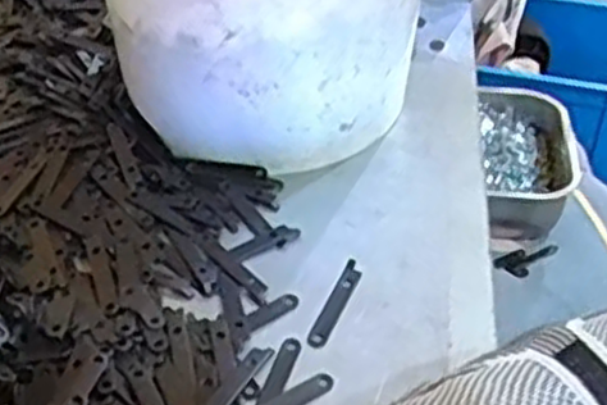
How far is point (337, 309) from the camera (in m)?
0.422
